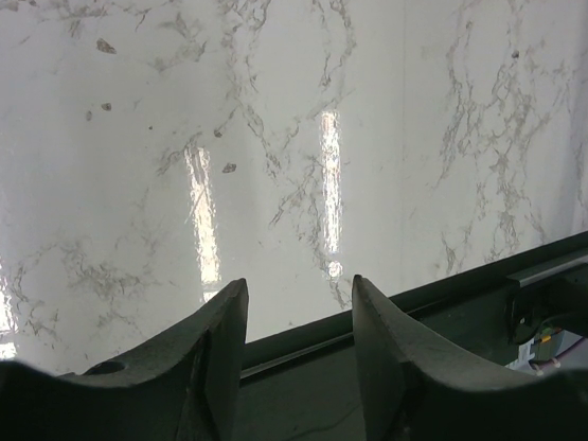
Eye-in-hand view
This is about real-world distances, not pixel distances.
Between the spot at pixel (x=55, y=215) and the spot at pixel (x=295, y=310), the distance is 7.5 inches.
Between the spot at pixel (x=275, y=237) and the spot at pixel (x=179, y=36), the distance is 6.1 inches.
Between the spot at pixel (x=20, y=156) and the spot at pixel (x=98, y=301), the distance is 3.8 inches.
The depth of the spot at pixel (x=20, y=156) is 9.2 inches.
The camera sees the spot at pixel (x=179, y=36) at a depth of 10.4 inches.
